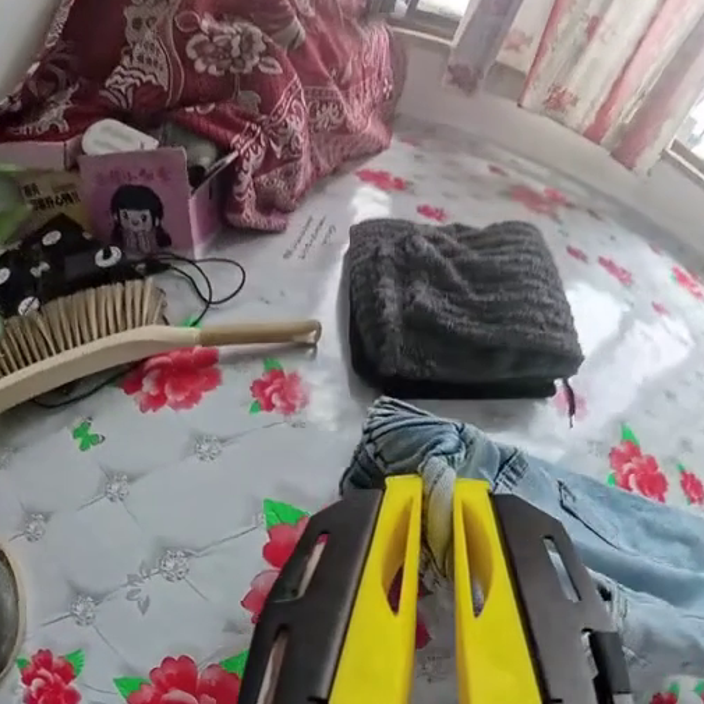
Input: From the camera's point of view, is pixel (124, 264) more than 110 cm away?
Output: Nope
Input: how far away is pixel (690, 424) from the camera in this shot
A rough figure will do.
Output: The distance between the lens and pixel (690, 424) is 67 cm.
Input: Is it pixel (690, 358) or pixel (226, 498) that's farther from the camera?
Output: When pixel (690, 358) and pixel (226, 498) are compared by camera distance, the farther is pixel (690, 358).
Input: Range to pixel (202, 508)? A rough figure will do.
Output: Measured from the camera, pixel (202, 508) is 42 cm away.
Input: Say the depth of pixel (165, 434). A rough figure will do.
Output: Relative to the camera, pixel (165, 434) sits at a depth of 48 cm.
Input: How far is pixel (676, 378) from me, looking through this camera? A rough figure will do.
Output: The distance between the lens and pixel (676, 378) is 78 cm.
